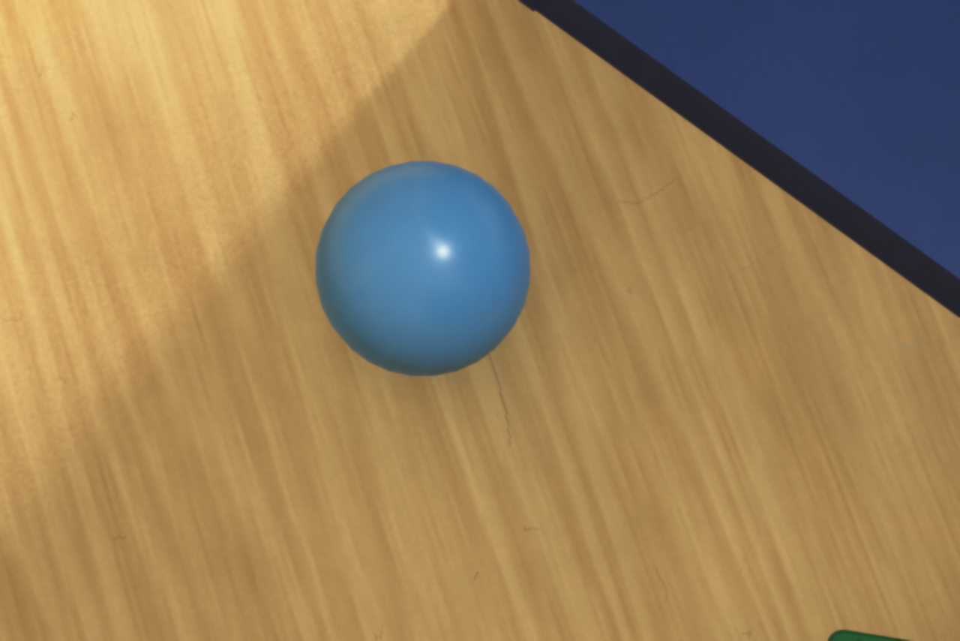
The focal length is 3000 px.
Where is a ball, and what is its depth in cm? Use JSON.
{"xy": [422, 268], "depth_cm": 57.5}
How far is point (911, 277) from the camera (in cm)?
61.7
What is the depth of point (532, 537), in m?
0.596
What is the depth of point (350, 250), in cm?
58.0
